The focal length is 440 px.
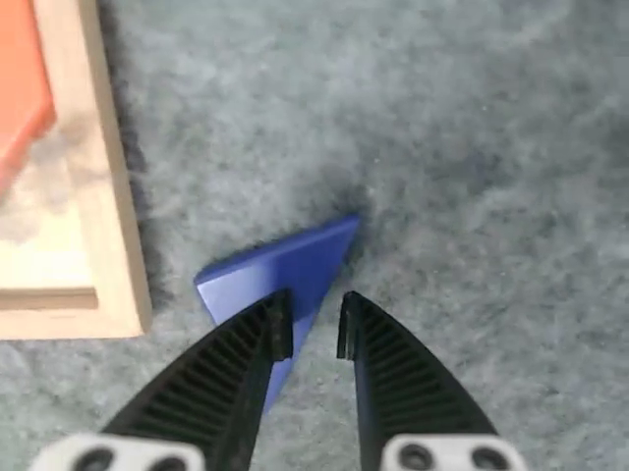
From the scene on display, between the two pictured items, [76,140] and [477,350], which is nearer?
[76,140]

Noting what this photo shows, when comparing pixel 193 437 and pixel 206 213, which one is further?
pixel 206 213

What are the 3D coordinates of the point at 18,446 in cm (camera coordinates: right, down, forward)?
(-10.2, 7.1, 14.7)

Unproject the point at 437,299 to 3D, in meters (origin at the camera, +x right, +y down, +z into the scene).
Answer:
(0.032, 0.018, 0.125)

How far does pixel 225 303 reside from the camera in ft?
0.409

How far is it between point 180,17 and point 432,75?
0.059 m

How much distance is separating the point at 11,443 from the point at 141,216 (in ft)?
0.319

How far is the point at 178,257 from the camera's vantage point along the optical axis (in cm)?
12.2

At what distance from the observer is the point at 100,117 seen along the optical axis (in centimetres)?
10.3

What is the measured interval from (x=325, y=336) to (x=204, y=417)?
52 mm

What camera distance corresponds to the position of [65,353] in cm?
13.3

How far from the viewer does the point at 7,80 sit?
0.098 m

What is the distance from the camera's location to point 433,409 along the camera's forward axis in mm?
87

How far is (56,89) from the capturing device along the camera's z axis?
0.098 metres

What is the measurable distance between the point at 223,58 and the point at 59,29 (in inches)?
1.35

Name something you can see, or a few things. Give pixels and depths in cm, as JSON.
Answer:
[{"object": "dark-blue triangle", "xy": [286, 270], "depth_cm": 12.1}]

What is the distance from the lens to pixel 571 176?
11.2cm

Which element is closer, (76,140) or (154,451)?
(154,451)
